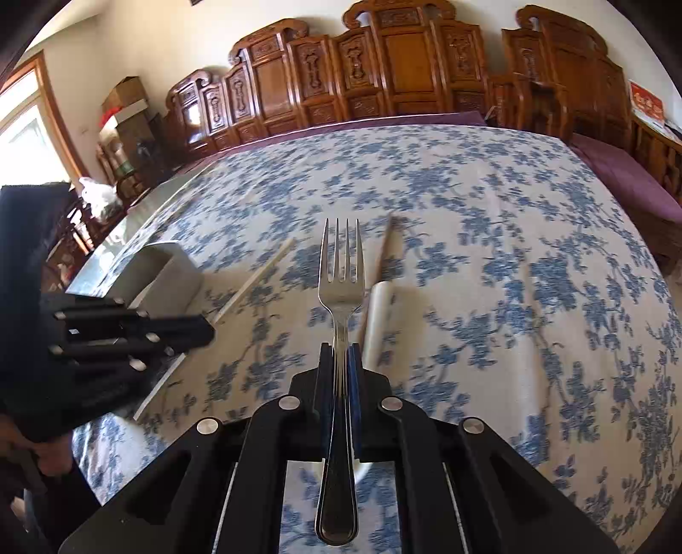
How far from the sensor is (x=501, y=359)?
14.7cm

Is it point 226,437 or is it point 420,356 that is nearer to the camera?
point 226,437

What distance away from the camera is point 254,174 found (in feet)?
1.60

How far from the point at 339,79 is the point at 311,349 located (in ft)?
4.18

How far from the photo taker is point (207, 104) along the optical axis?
4.005ft

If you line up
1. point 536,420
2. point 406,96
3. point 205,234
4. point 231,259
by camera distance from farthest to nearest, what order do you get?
point 406,96
point 205,234
point 231,259
point 536,420

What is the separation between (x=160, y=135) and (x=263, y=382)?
2.21m

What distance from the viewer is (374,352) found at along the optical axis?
0.18 meters

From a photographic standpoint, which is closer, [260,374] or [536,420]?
[536,420]

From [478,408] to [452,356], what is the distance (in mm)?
41

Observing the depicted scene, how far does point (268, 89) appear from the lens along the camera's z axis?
1.07 meters

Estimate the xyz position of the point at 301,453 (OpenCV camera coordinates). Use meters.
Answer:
(-0.011, 0.049, 0.065)

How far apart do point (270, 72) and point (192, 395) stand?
1497 millimetres

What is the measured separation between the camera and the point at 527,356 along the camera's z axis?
0.14 metres

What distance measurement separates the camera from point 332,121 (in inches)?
43.31

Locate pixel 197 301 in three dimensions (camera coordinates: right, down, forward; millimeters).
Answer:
(-159, 15, 264)

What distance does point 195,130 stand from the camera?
1.37 meters

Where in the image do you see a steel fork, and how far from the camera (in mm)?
(341, 292), 151 mm
